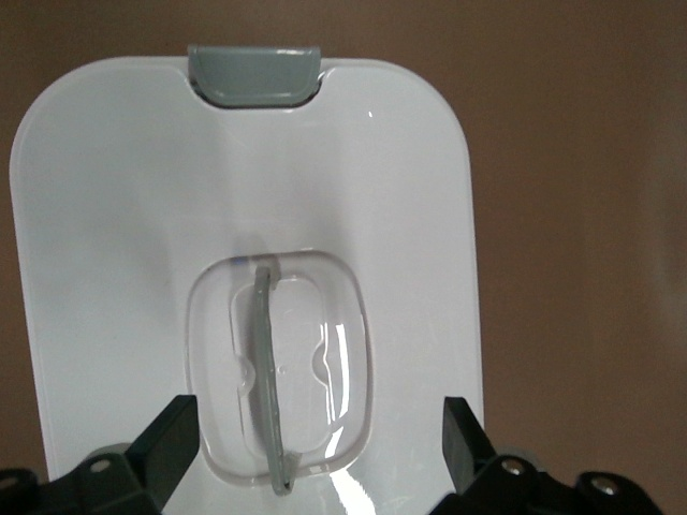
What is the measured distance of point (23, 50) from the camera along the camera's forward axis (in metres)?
0.319

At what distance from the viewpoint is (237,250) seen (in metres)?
0.214

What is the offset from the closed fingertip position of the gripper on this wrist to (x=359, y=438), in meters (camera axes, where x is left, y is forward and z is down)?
(-0.017, 0.074, 0.039)

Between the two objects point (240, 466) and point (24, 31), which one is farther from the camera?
point (24, 31)

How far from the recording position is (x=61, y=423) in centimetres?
20.3

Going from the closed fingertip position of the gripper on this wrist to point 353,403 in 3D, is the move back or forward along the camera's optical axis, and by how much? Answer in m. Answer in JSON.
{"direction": "forward", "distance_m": 0.071}

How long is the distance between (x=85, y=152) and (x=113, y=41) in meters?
0.198

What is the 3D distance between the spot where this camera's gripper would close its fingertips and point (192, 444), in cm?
4.8

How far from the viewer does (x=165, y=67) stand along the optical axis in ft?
0.651

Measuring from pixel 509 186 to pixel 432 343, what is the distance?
0.245m

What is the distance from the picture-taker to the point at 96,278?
0.201 m

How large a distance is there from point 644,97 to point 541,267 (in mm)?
223

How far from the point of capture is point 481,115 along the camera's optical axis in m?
0.408

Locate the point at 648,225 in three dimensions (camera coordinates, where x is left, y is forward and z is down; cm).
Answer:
(-33.8, 46.1, -4.1)

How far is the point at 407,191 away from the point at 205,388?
0.497 ft

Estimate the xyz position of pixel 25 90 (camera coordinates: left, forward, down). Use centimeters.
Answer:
(24.9, 32.0, -13.3)

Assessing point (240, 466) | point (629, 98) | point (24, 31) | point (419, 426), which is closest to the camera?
point (240, 466)

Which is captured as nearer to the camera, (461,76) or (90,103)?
(90,103)

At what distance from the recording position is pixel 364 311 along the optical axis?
0.232 metres

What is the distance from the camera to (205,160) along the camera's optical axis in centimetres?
20.7

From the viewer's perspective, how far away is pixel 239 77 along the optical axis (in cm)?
20.3

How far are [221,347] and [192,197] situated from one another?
7.8cm

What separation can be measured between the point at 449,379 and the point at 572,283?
27.1cm

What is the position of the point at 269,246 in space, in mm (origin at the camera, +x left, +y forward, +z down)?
(40, 218, -8)

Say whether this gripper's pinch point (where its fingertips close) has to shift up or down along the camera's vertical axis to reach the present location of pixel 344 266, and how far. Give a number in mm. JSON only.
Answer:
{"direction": "up", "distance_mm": 60}

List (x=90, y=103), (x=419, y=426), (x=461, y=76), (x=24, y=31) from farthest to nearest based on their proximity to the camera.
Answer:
(x=461, y=76)
(x=24, y=31)
(x=419, y=426)
(x=90, y=103)
